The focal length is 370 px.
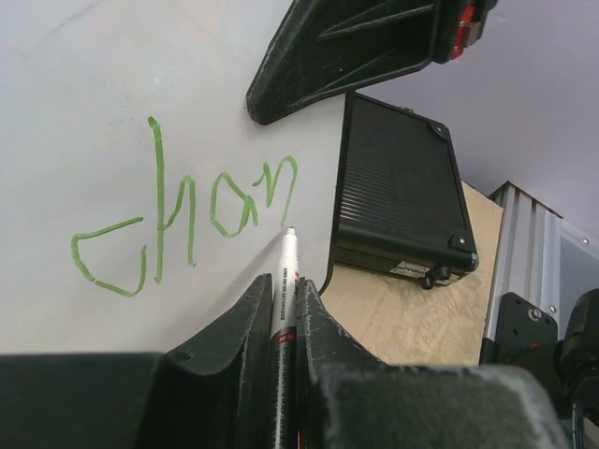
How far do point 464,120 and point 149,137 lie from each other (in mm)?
486

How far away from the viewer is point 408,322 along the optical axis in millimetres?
362

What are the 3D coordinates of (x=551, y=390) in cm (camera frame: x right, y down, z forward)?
(20.1, 13.3, 29.4)

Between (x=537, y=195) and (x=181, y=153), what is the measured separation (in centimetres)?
56.5

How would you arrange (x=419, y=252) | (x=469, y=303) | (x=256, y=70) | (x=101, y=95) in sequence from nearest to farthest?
(x=101, y=95) → (x=256, y=70) → (x=419, y=252) → (x=469, y=303)

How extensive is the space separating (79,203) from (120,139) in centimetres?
2.5

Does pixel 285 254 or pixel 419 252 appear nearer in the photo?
pixel 285 254

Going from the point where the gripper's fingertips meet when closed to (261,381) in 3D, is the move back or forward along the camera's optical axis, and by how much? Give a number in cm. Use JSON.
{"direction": "back", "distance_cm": 6.1}

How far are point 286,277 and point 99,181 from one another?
0.071 meters

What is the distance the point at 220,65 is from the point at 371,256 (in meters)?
0.251

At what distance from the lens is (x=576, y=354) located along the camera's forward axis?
0.866 feet

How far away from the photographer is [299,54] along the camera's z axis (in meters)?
0.130

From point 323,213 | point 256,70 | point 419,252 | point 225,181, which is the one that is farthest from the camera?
point 419,252

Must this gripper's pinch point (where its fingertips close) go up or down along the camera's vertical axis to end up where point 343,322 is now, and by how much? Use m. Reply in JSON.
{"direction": "down", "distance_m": 0.063}

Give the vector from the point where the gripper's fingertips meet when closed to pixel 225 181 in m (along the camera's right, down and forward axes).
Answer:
(-0.025, -0.044, 0.003)

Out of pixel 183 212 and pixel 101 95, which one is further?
pixel 183 212

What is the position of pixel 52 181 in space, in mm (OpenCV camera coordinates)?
(-74, -13, 106)

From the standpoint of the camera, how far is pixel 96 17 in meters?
0.091

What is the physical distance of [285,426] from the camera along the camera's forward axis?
8.4 centimetres

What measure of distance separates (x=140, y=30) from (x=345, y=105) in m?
0.098

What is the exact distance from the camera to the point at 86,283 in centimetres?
13.5

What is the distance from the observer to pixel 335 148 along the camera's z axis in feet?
0.615

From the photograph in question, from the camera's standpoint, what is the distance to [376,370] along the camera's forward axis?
0.035 m

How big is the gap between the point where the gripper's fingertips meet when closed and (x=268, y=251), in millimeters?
55

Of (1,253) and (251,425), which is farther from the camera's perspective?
(1,253)

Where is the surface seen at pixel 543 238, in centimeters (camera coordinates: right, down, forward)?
(32.8, 1.6, 49.8)

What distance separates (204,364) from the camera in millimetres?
62
